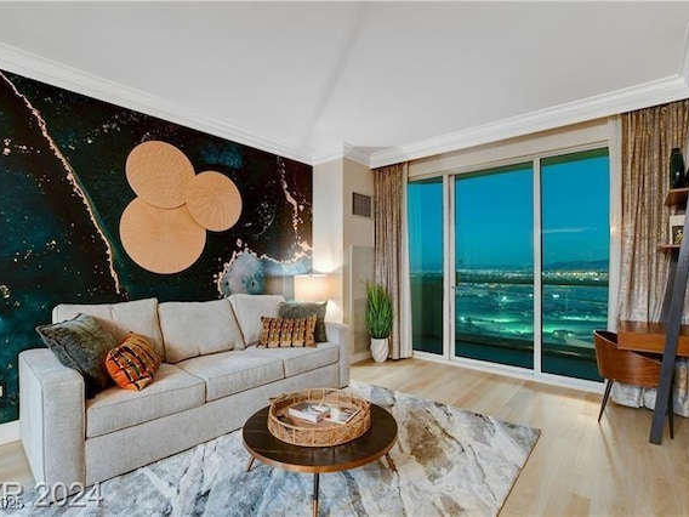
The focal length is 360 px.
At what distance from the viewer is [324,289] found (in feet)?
13.8

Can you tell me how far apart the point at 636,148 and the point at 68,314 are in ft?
15.5

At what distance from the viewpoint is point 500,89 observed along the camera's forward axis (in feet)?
9.88

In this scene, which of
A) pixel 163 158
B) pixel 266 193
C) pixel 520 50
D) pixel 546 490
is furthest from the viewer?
pixel 266 193

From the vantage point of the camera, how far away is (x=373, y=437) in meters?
1.85

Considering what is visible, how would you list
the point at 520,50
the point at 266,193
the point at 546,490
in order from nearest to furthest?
the point at 546,490
the point at 520,50
the point at 266,193

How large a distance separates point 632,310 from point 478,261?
1.64 metres

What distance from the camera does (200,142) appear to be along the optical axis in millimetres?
3547

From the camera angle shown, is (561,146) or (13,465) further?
(561,146)

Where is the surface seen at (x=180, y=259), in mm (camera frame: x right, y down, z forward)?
(-1525, 6, 3357)

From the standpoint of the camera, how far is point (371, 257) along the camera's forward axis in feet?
16.3

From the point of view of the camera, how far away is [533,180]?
402cm

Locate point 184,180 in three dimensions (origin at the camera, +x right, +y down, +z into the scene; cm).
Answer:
(-150, -73, 340)

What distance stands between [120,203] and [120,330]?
3.48 ft

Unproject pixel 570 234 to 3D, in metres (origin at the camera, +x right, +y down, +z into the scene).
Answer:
(2.39, -0.25, 3.82)

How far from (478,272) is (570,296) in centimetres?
101

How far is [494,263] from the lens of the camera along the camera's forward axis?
4.38 meters

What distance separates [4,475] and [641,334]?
167 inches

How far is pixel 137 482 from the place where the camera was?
6.66 ft

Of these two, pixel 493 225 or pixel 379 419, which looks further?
pixel 493 225

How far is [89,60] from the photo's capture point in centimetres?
259

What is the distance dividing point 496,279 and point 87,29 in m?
4.37

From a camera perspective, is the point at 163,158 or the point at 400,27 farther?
the point at 163,158
